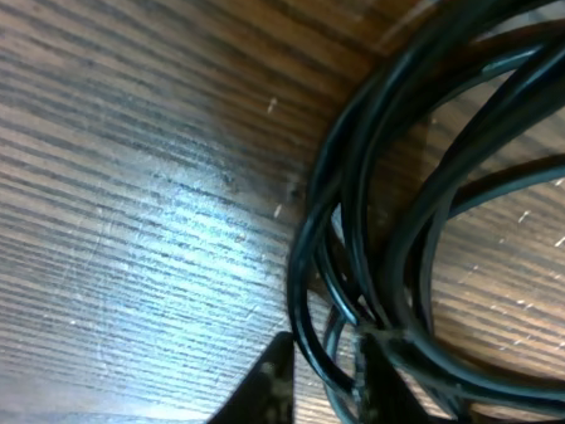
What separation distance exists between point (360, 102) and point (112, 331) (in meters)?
0.086

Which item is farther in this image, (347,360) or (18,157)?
(347,360)

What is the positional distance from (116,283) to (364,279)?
0.059m

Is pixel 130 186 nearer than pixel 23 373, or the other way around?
pixel 130 186

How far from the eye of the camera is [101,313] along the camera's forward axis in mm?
108

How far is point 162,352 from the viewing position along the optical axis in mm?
115

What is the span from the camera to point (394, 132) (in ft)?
0.242

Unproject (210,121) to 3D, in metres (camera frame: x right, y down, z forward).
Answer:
(-0.013, -0.017, 0.078)

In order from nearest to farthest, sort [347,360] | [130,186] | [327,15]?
1. [327,15]
2. [130,186]
3. [347,360]

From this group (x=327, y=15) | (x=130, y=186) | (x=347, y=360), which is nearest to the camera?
(x=327, y=15)

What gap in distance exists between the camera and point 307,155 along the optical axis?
80mm

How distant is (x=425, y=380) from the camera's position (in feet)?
0.353

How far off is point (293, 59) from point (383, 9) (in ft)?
0.055

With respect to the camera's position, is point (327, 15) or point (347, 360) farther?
point (347, 360)

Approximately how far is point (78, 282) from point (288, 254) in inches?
1.99

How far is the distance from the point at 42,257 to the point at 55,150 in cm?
2.9

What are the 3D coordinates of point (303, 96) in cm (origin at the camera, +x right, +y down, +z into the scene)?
(0.4, -2.1, 7.4)

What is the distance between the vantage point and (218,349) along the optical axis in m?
0.113

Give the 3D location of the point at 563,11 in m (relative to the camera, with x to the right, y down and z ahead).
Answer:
(0.046, -0.033, 0.062)

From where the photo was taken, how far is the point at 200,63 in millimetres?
72

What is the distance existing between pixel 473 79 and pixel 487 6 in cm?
1.2

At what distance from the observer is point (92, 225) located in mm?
92

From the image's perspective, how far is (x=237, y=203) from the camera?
0.087 meters
